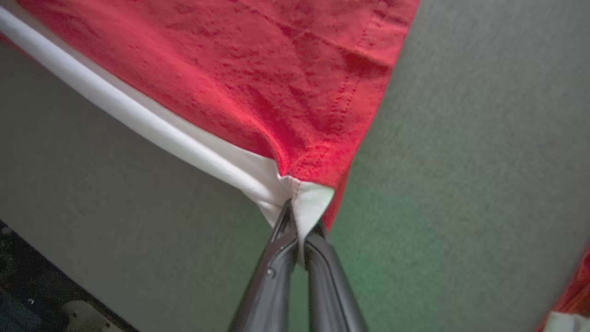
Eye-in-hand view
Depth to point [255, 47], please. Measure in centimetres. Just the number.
14.3

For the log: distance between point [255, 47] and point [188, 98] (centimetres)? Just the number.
5.3

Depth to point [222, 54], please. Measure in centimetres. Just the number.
14.7

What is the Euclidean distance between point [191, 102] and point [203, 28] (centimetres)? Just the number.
4.8

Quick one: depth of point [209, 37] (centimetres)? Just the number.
14.3

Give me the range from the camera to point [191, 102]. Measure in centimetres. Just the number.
13.6

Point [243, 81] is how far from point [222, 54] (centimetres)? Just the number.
2.3

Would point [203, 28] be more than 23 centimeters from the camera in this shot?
no

